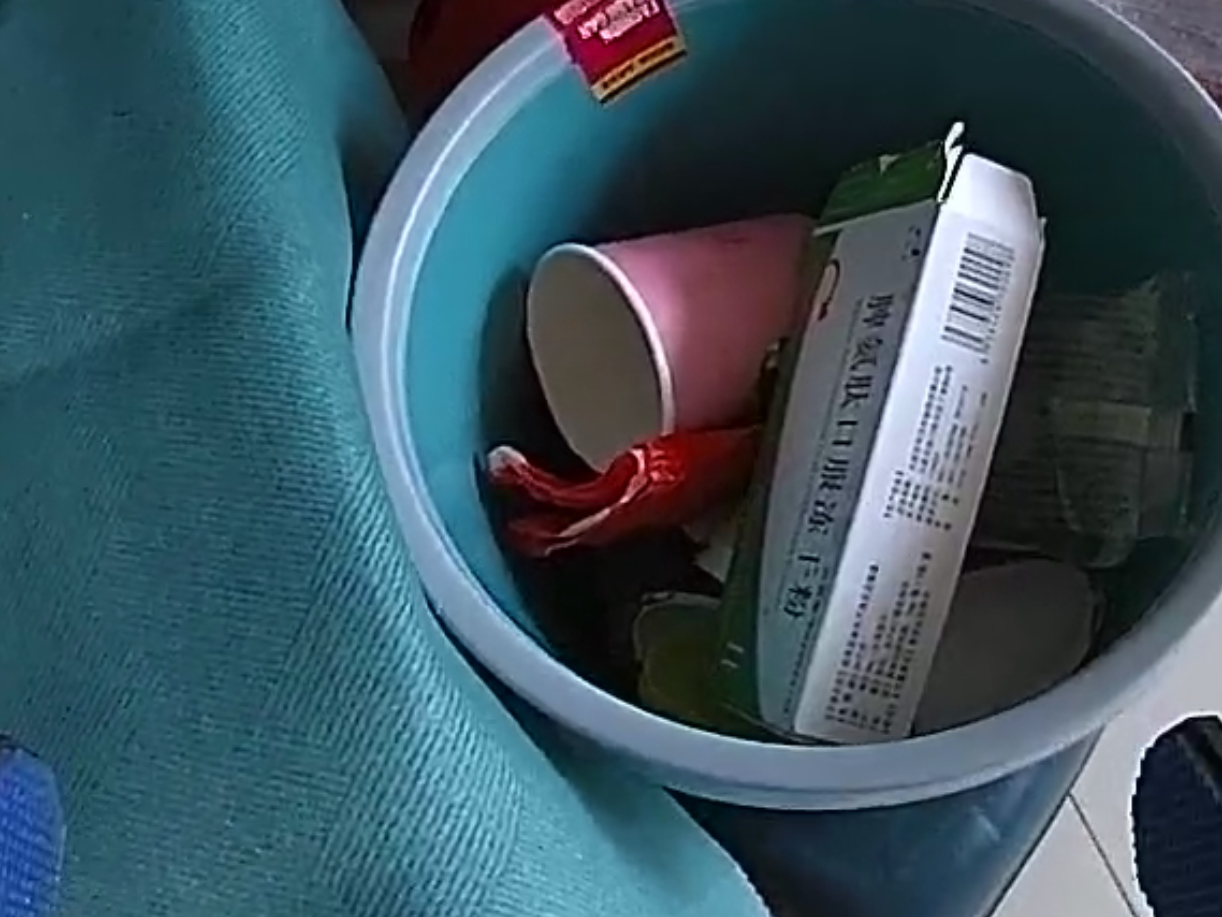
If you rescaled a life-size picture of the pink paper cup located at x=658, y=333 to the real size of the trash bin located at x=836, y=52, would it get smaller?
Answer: no
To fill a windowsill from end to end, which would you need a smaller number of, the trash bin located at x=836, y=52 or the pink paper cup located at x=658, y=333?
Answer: the trash bin
